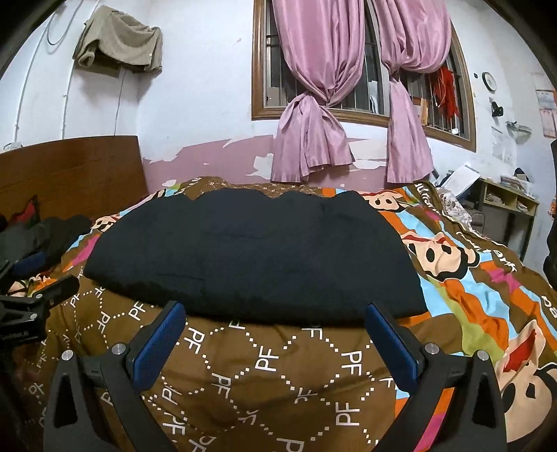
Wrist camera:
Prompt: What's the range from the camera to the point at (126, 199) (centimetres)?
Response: 114.0

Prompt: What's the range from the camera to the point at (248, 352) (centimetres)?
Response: 24.0

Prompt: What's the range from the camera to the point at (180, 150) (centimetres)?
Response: 129.5

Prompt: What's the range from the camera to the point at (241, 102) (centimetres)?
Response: 114.8

